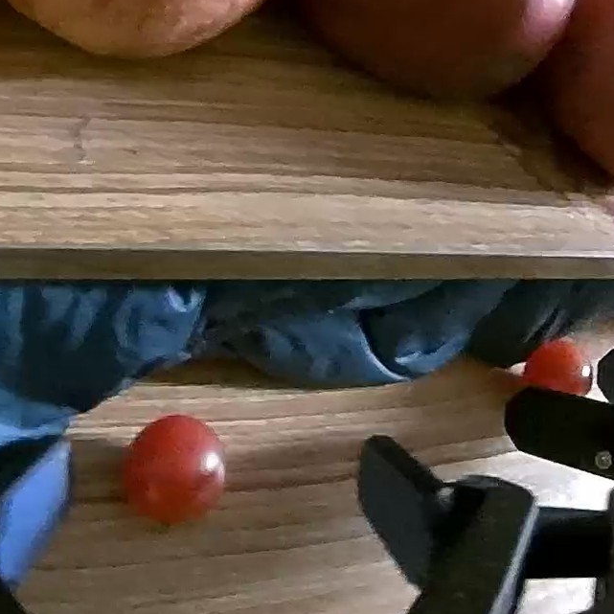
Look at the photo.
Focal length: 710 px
> What's the small red tomato at column 175, row 462's width in cm? No need to be exact.
Approximately 2 cm
> What distance separates the small red tomato at column 175, row 462 from the camera in cm? No need to be exact.
Approximately 15 cm
